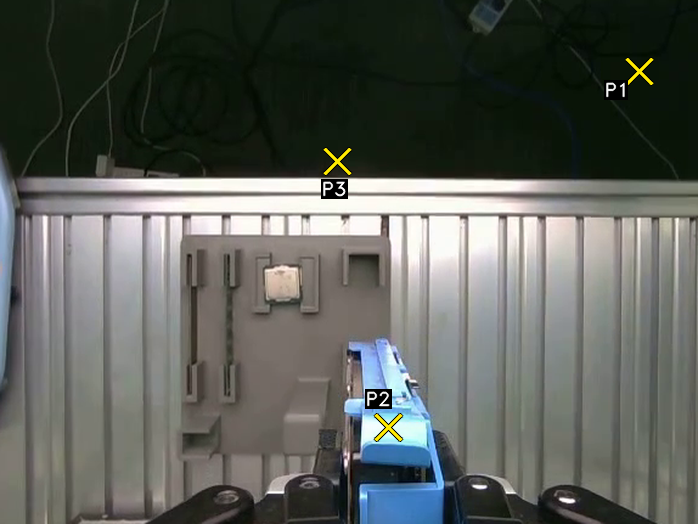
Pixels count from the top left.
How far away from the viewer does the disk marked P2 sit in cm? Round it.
13 cm
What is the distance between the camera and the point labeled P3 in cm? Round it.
131 cm
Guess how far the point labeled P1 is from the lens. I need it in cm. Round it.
130 cm
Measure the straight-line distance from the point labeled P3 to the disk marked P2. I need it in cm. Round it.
122 cm
